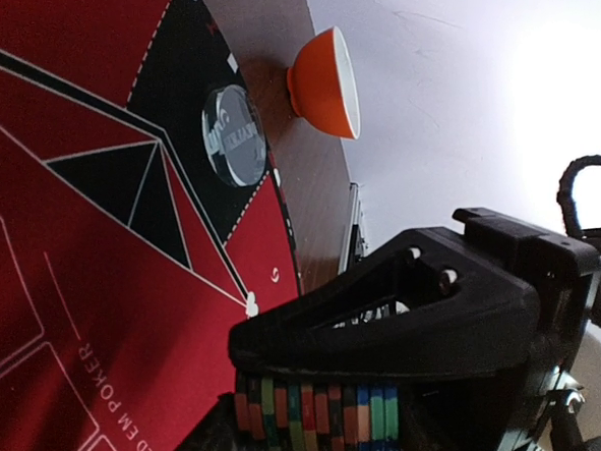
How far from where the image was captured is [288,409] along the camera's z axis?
7.5 cm

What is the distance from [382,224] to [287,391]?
683 millimetres

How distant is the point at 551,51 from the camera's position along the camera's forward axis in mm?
436

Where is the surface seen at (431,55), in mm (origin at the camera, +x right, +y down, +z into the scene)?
(218, -288, 499)

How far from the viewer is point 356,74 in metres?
0.539

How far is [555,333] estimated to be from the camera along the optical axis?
0.069 metres

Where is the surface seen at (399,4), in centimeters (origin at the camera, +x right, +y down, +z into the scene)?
(15.4, -35.6, 45.7)

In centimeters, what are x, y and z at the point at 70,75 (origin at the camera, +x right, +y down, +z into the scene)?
(-7.6, -5.0, 8.8)

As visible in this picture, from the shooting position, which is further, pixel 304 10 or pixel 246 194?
pixel 304 10

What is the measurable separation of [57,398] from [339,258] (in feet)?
1.321

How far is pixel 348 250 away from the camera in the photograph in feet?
1.738

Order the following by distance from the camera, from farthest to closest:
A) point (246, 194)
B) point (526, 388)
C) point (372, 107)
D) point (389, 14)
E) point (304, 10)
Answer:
1. point (372, 107)
2. point (389, 14)
3. point (304, 10)
4. point (246, 194)
5. point (526, 388)

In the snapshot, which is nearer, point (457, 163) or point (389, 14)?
point (389, 14)

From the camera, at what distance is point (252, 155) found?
0.201 m

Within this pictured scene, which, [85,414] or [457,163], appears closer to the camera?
[85,414]

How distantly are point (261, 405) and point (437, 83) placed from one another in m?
0.591

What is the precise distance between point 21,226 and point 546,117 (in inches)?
28.82

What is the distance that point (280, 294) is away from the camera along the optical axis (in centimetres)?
24.8

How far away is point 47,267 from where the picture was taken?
80mm

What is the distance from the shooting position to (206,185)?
0.168 meters

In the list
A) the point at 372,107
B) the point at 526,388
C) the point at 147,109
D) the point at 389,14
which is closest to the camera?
the point at 526,388

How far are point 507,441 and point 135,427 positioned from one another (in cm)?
12.5

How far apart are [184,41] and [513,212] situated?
29.05 inches
